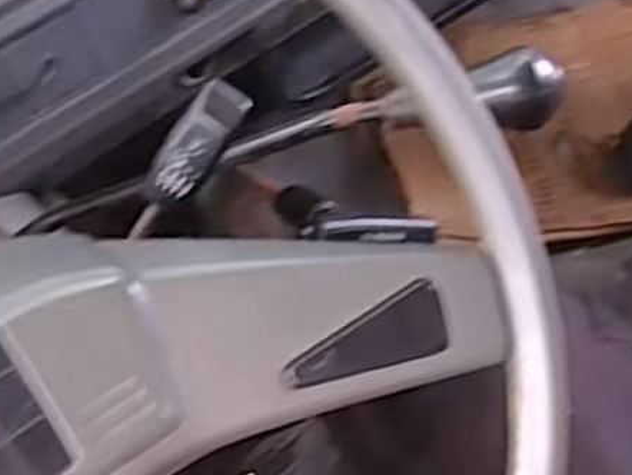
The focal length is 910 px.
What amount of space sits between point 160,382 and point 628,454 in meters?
0.284

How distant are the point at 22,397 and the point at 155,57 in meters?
0.323

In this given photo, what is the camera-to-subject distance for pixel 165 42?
0.571 m

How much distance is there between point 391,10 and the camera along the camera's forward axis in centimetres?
31.5

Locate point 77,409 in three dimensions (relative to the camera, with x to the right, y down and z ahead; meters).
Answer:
(-0.076, 0.056, 0.296)

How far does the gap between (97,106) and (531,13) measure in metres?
0.847

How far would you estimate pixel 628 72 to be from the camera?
1225 millimetres

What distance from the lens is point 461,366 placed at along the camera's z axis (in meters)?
0.319

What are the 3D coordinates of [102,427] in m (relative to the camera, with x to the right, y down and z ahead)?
(-0.068, 0.062, 0.297)

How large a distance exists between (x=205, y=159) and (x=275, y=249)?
0.065 meters

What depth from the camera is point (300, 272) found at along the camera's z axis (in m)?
0.313

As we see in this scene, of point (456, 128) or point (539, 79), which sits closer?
point (456, 128)

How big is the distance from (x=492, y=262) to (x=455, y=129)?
49 mm

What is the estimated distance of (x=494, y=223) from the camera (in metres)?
0.323

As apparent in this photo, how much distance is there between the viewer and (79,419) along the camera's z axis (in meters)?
0.295

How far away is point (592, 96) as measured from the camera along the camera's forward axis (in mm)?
1235

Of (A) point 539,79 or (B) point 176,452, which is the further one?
(A) point 539,79

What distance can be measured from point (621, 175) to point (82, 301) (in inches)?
38.74

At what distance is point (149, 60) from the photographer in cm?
57.0

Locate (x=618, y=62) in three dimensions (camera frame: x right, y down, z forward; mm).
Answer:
(413, -238, 1223)

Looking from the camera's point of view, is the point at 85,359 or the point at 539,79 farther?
the point at 539,79
